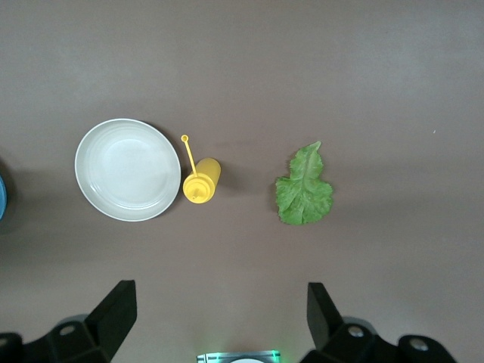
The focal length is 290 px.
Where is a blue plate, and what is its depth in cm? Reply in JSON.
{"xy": [2, 184], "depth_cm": 55.9}
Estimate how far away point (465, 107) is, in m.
0.548
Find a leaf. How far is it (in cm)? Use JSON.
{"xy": [303, 196], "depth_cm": 57.3}
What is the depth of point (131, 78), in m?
0.530
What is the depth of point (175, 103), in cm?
54.2
